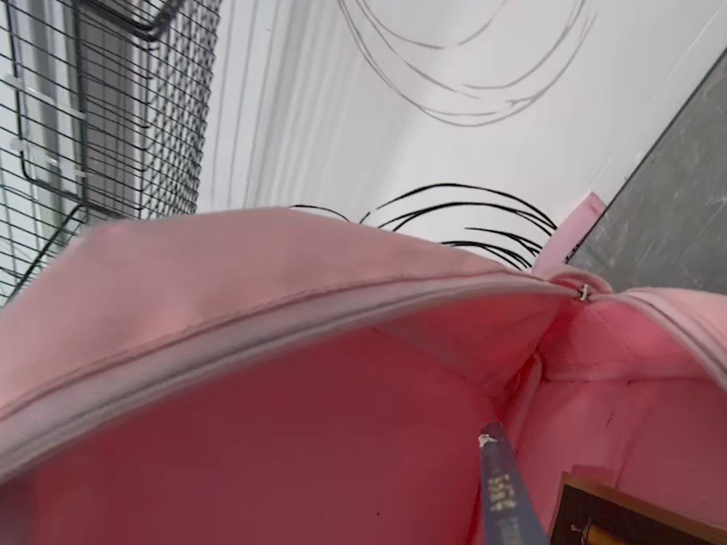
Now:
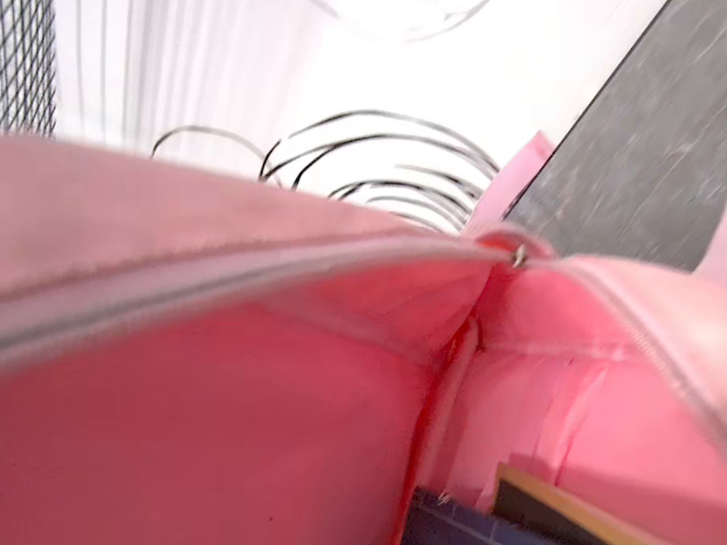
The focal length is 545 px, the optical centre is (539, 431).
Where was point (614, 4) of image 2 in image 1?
[657, 83]
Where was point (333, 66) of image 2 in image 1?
[417, 149]
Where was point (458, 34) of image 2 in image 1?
[522, 116]
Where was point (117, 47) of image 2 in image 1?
[245, 145]
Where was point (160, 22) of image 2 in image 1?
[280, 124]
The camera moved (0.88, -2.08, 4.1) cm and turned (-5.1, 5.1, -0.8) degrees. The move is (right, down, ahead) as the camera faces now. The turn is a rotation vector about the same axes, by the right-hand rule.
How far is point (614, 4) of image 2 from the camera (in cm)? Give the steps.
Same point in image 1: (657, 83)
Lens distortion: small, but non-square pixels can throw off triangulation
Depth ≈ 38.2 cm
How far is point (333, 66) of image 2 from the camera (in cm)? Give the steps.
Same point in image 1: (417, 149)
Lens distortion: small, but non-square pixels can throw off triangulation
Depth ≈ 41.6 cm
